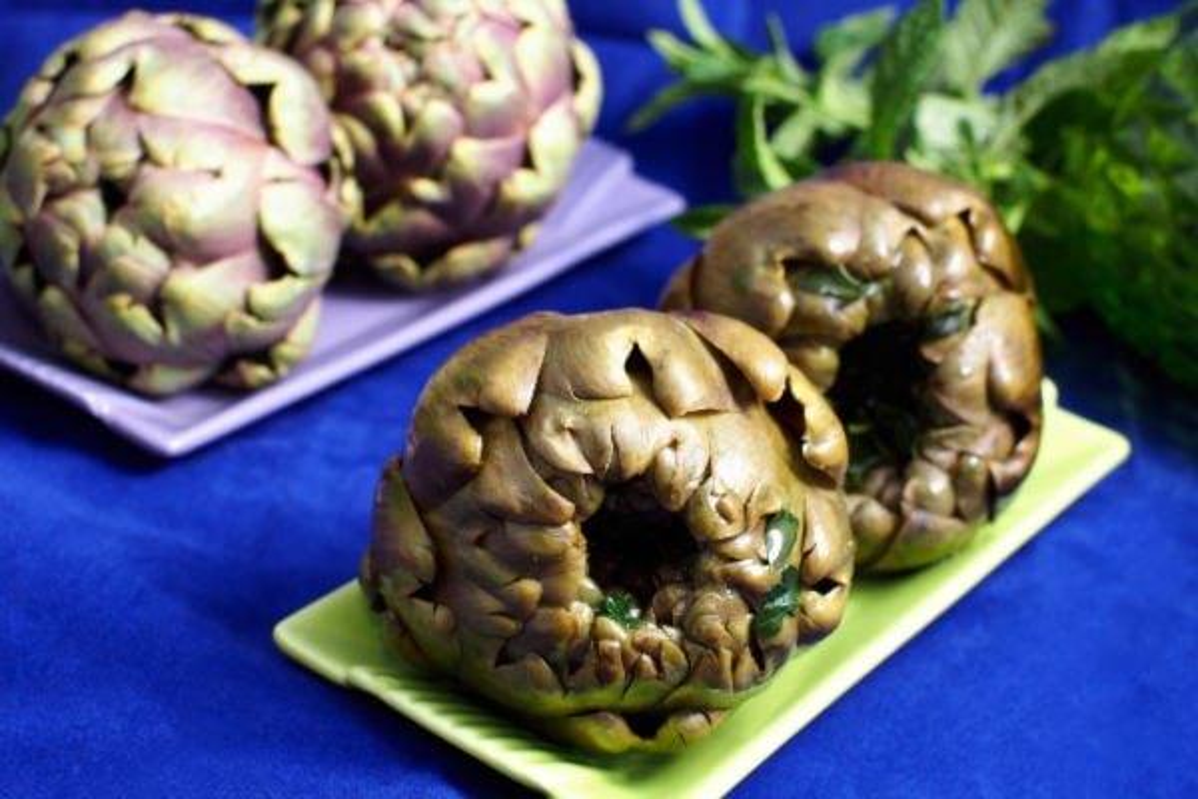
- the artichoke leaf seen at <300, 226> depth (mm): 544
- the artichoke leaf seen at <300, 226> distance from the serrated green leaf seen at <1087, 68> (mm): 194
